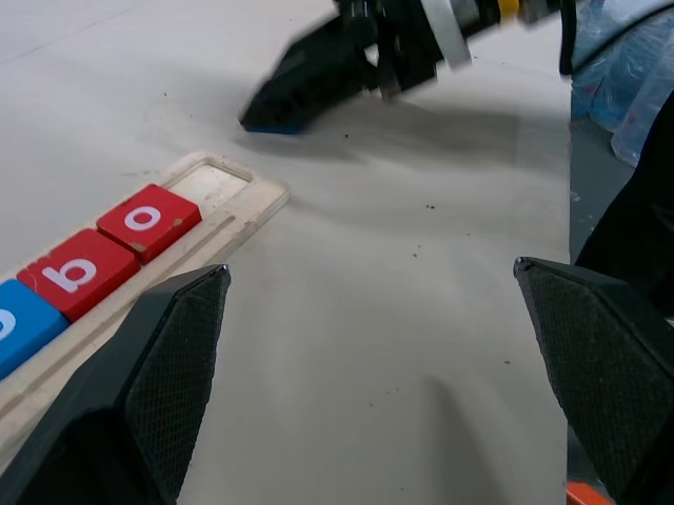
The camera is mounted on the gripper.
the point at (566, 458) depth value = 11 cm
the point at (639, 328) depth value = 6 cm
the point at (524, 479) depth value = 11 cm
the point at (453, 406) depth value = 13 cm
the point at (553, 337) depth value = 8 cm
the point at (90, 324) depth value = 14 cm
